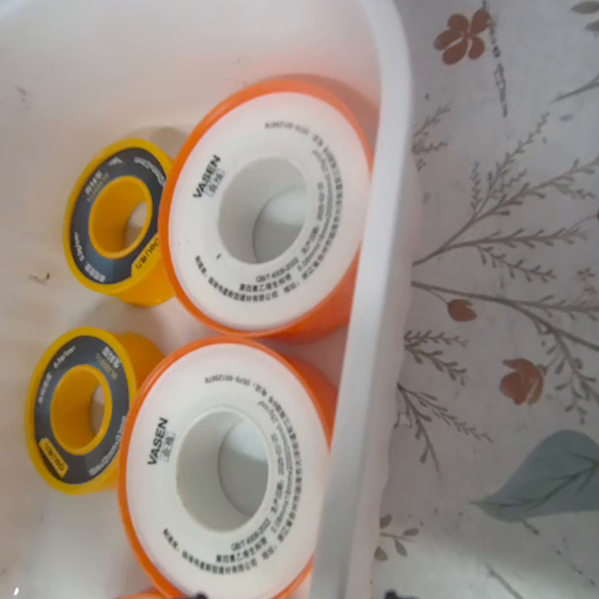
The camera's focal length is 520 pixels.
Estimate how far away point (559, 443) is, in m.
0.136
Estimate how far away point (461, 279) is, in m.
0.153
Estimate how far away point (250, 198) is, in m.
0.163
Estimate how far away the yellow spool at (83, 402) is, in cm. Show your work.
Actual span: about 5.4 cm
Edge pixels: (51, 484), (110, 333)
Apparent span = sqrt((110 - 51)^2 + (484 - 333)^2) = 162 px
Distance = focal length * actual span / apparent span = 520 * 5.4 / 162 = 17.3 cm
